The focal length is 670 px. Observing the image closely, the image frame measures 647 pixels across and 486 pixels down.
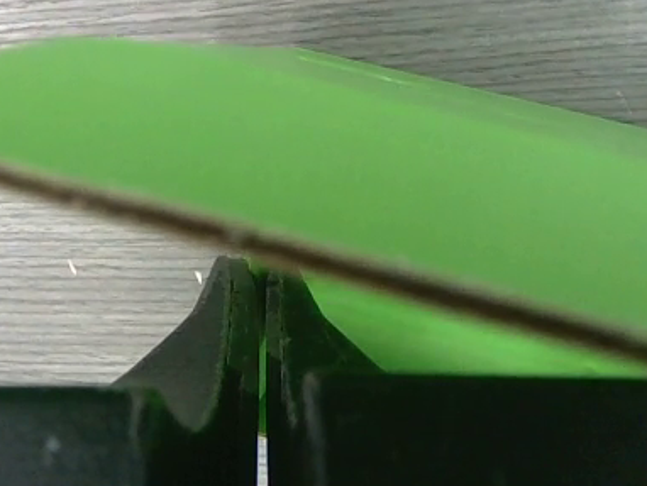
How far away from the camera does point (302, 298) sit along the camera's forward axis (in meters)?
0.120

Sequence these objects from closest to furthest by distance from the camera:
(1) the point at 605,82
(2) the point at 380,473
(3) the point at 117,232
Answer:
(2) the point at 380,473 → (1) the point at 605,82 → (3) the point at 117,232

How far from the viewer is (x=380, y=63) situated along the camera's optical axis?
13.9 centimetres

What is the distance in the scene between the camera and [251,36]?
0.141 m

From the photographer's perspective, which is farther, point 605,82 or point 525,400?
point 605,82

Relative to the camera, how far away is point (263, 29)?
0.140m

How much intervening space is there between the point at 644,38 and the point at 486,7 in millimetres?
30

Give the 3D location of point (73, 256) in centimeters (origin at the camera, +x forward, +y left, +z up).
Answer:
(16.8, 6.5, -0.3)

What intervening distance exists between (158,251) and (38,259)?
34mm

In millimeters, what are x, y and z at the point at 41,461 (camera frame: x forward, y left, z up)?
(32, 14, -10)

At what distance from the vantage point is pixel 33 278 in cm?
17.2

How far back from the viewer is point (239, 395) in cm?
8.0

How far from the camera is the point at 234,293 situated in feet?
0.401

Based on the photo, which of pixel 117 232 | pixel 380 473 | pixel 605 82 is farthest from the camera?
pixel 117 232

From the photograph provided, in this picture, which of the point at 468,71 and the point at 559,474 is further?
the point at 468,71

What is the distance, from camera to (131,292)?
0.169 metres

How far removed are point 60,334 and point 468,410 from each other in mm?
164

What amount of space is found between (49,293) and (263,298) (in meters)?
0.080

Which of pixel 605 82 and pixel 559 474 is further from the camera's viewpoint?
pixel 605 82

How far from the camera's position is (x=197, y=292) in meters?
0.166

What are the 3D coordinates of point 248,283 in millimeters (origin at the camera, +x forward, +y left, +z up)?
(129, 15, -8)

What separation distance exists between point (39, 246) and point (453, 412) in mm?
156
